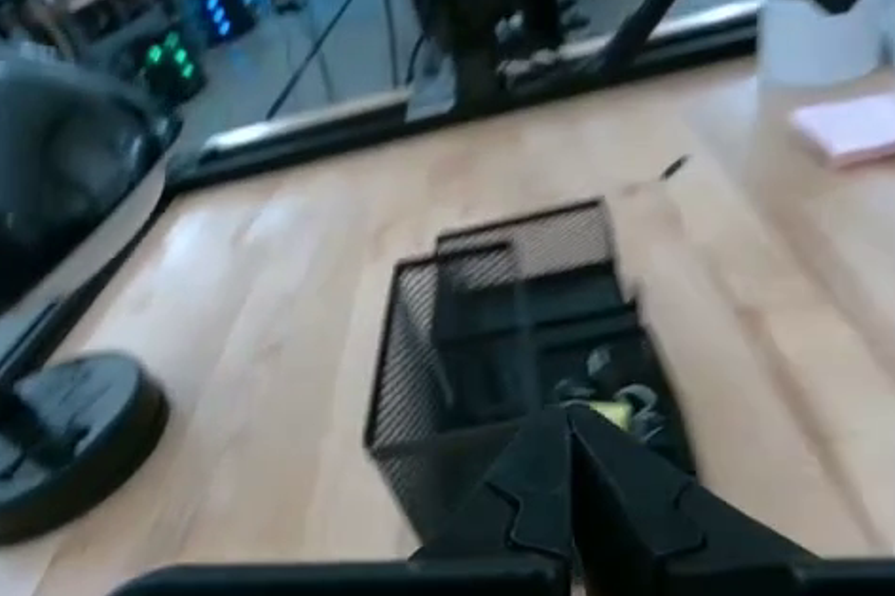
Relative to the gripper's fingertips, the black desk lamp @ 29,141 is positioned 20 cm left, 4 cm up and 15 cm forward.
